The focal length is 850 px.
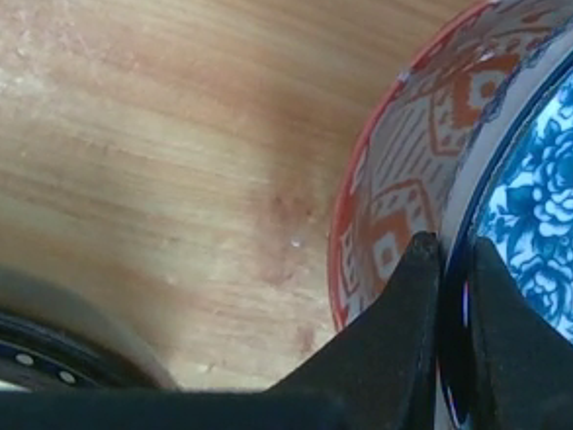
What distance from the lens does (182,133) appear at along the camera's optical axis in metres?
0.210

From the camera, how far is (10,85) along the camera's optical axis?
202 mm

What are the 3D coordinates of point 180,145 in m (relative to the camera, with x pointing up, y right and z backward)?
(0.017, -0.024, -0.211)

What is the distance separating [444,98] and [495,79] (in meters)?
0.013

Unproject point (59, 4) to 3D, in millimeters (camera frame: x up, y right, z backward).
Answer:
(47, -49, -198)

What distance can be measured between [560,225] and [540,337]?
82 millimetres

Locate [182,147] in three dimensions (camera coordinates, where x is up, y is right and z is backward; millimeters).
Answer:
(17, -24, -211)

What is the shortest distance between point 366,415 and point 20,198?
153mm

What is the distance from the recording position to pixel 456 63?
153 mm

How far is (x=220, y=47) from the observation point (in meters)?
0.205

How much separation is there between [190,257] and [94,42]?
0.186 ft

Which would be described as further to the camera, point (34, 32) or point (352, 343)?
point (34, 32)

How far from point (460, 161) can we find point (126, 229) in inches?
4.13

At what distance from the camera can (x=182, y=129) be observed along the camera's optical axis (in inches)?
8.25

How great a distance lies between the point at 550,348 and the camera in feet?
0.296

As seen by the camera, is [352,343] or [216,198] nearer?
[352,343]

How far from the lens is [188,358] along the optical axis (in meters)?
0.228

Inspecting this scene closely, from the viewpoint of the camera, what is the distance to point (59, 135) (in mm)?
207

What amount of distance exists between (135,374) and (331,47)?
0.092 m

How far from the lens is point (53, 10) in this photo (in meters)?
0.198
